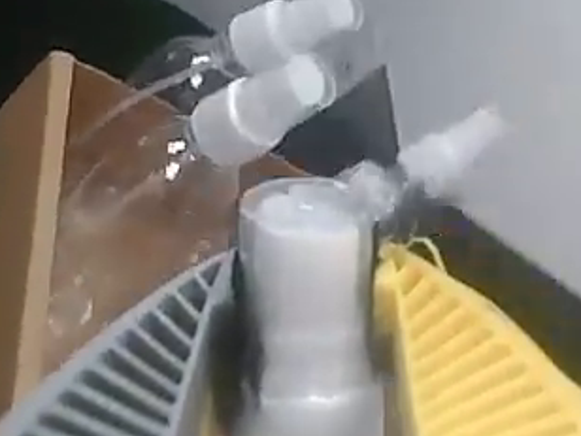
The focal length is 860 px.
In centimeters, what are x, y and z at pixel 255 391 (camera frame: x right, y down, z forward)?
(-0.5, 2.4, 12.4)

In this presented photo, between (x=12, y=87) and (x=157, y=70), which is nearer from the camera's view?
(x=157, y=70)

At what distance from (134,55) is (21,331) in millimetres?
234

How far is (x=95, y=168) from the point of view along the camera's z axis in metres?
0.301

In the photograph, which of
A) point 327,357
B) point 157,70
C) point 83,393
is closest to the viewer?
point 83,393

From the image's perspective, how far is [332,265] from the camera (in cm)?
11.8

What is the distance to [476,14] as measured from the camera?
1.253 metres

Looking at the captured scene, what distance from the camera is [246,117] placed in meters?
0.245

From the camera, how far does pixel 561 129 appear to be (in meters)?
1.089

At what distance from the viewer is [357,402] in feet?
0.400

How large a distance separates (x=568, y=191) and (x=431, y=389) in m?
1.013

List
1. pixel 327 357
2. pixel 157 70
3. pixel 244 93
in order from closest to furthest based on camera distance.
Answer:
1. pixel 327 357
2. pixel 244 93
3. pixel 157 70

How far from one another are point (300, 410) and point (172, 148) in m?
0.158

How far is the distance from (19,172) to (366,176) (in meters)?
0.134

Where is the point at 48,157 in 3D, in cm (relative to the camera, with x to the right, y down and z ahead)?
(-7.9, -2.0, 28.9)

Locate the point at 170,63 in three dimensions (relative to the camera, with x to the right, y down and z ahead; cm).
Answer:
(-4.3, -5.6, 30.9)

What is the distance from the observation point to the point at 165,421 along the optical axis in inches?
3.93

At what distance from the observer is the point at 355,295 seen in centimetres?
12.0

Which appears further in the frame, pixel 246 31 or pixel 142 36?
pixel 142 36

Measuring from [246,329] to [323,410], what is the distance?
0.016m

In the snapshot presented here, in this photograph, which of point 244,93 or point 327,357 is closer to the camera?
point 327,357

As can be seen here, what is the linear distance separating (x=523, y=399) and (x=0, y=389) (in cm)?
18.2

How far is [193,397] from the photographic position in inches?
4.13
